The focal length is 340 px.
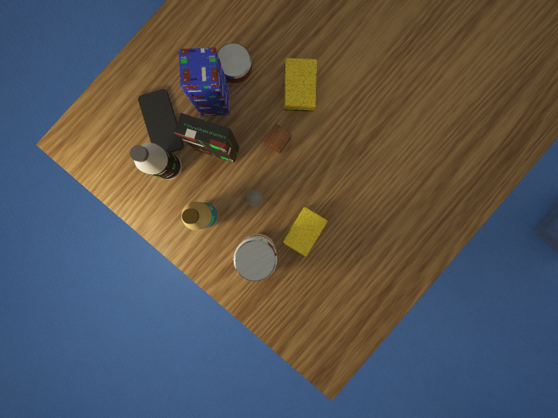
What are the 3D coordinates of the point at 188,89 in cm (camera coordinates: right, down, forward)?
(-17.0, -22.6, 63.3)

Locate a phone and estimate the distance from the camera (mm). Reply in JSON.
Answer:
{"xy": [160, 120], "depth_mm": 800}

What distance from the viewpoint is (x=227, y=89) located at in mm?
791

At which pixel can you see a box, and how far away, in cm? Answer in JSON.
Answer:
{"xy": [207, 137], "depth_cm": 62.8}

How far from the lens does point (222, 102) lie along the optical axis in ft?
2.36

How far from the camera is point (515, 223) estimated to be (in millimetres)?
1529

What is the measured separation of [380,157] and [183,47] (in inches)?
21.53

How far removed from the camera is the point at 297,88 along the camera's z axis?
2.568 ft

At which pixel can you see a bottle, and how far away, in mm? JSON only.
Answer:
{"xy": [156, 161], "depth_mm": 657}

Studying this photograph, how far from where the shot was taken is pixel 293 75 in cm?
78.3

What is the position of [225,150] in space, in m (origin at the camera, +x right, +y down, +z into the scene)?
(-0.103, -0.113, 0.650)

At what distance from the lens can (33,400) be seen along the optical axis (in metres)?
1.47

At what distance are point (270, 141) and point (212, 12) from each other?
0.35 m

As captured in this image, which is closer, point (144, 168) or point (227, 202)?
point (144, 168)

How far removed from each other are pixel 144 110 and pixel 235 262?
43.5 centimetres

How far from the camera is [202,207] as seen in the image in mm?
678

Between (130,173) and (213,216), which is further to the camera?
(130,173)

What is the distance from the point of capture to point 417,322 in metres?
1.51

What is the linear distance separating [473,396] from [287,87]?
160.3 centimetres

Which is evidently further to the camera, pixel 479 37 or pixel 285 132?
pixel 479 37
